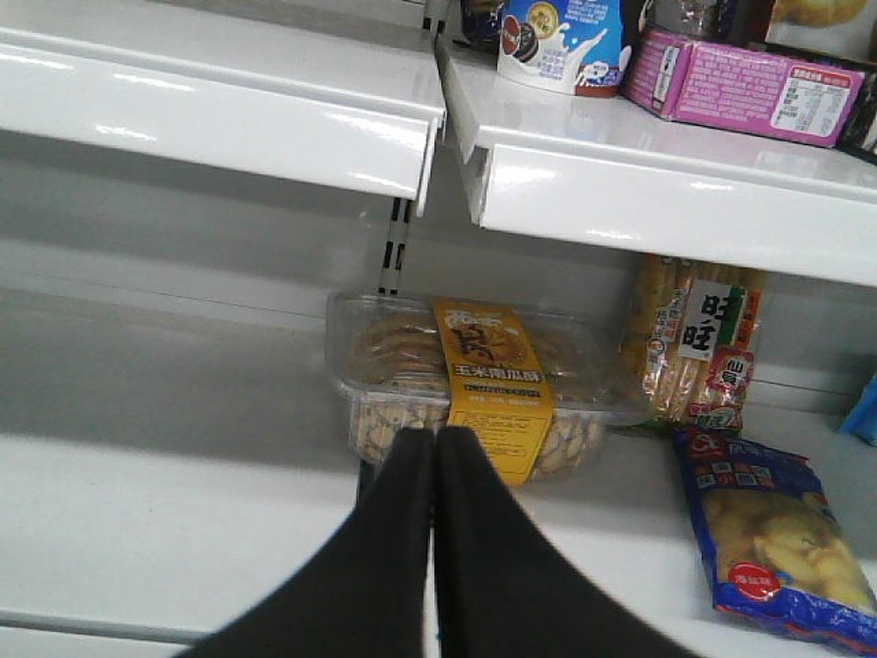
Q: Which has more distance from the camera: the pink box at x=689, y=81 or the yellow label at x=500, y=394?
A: The yellow label.
